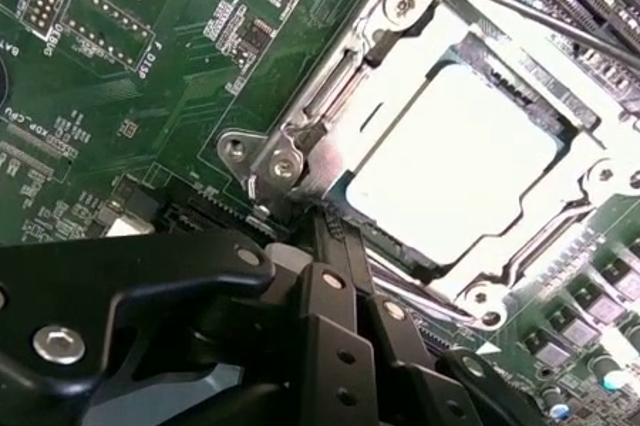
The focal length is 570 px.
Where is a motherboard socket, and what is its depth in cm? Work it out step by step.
Position in the image: (455, 175)
Endpoints: (387, 233), (530, 23)
Size in pixels = √((530 − 387)² + (233 − 23)²) = 254 px
Actual size ≈ 6.1 cm
Distance = focal length × actual size ÷ size in pixels = 570 × 6.1 ÷ 254 = 13.7 cm
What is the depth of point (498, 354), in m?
0.184
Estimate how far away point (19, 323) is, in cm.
7.4
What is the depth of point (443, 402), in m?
0.096
